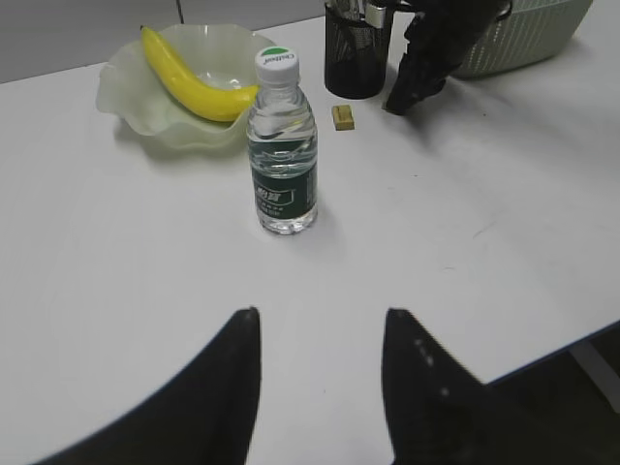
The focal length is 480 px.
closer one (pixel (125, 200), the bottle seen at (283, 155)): The bottle seen at (283, 155).
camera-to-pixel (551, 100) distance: 58.4 cm.
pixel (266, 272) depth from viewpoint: 42.0 cm.
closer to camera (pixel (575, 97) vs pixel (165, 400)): Pixel (165, 400).
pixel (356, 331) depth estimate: 38.2 cm.
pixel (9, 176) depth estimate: 50.0 cm.
